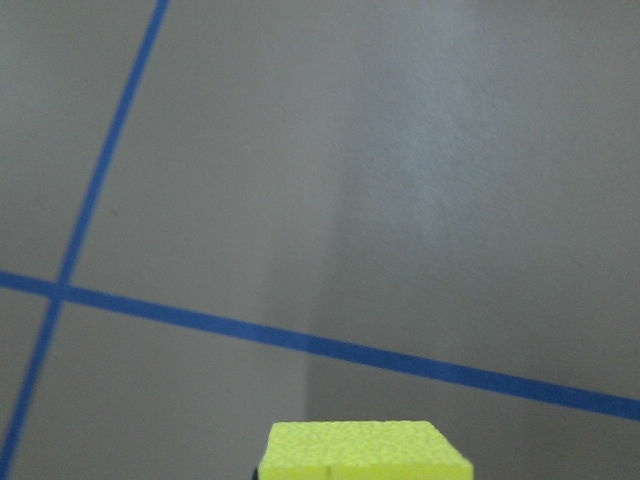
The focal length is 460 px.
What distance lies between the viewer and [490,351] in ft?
0.85

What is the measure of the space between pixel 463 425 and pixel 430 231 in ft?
0.37

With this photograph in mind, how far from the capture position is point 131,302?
0.29 metres

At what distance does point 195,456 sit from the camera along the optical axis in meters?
0.26

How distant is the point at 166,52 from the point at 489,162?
246 millimetres

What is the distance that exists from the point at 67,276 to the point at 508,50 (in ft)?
1.10

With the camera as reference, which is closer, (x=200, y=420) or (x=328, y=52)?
(x=200, y=420)

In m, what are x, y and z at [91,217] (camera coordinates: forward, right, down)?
(0.315, -0.156, -0.014)

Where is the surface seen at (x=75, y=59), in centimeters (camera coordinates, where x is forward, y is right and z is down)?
(35.5, -18.9, -13.8)

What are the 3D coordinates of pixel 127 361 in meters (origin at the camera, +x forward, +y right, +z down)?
(0.286, -0.120, 0.077)

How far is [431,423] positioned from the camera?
0.25 meters

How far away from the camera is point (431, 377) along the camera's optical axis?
25.9cm

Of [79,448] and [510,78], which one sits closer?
[79,448]

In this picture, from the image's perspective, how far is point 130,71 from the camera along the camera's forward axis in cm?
34.4

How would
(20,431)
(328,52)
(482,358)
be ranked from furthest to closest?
(328,52) > (20,431) > (482,358)

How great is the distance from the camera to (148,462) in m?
0.27

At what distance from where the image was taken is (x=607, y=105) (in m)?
0.29

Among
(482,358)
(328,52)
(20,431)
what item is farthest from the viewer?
(328,52)

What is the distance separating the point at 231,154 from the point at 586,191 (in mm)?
228

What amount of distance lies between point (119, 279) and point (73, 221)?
5.6 cm

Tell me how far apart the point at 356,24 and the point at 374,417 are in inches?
10.67

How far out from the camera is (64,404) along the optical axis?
0.28m

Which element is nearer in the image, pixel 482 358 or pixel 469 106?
pixel 482 358
